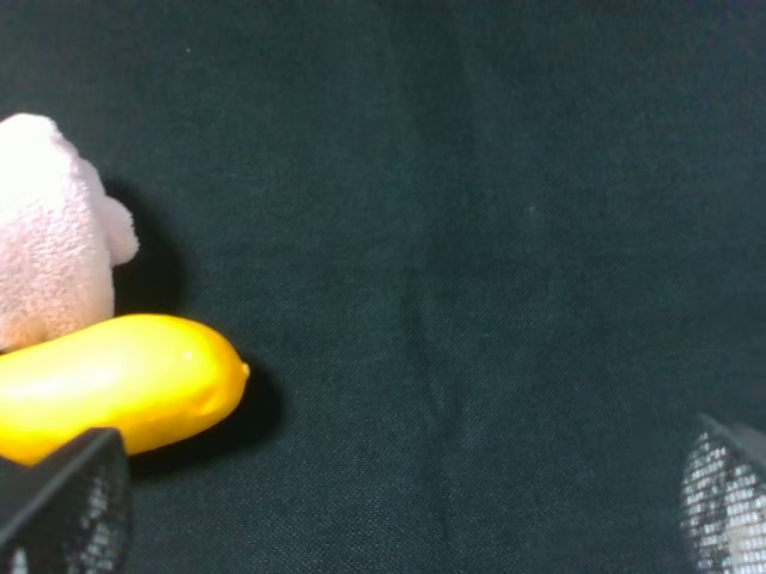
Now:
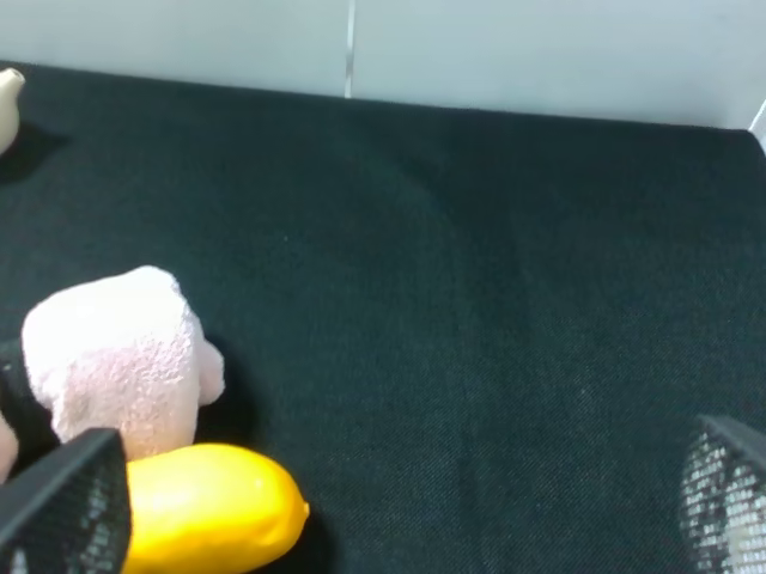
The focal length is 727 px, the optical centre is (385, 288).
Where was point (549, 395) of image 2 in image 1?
[496, 215]
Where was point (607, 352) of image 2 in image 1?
[557, 160]
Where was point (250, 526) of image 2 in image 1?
[186, 401]
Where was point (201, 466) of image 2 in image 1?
[122, 344]
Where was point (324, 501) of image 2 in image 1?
[266, 353]
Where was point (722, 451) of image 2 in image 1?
on the gripper
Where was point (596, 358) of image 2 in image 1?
[546, 168]
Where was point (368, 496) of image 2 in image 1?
[311, 344]
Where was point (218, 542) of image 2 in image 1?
[153, 420]
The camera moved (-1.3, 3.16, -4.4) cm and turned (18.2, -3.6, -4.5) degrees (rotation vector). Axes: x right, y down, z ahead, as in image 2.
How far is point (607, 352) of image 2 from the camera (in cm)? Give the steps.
Match in image 1: (557, 160)
Lens distortion: small
With the camera's turn undone = (557, 160) rotated by (-18.2, 3.6, 4.5) degrees = (606, 409)
Disparity in y = 409 - 352 = 57 px
Pixels from centre = 409 - 288 = 121 px
Depth = (focal length × move down - pixels from centre × move ahead) / disparity = (727 × 3.16 - 121 × (-4.4)) / 57 = (2297.32 - (-532.4)) / 57 = 2829.72 / 57 = 49.6 cm
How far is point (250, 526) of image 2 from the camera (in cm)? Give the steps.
Match in image 1: (186, 401)
Lens distortion: small
With the camera's turn undone = (186, 401) rotated by (-18.2, 3.6, 4.5) degrees = (198, 638)
Disparity in y = 638 - 526 = 112 px
Pixels from centre = 638 - 288 = 350 px
Depth = (focal length × move down - pixels from centre × move ahead) / disparity = (727 × 3.16 - 350 × (-4.4)) / 112 = (2297.32 - (-1540)) / 112 = 3837.32 / 112 = 34.3 cm
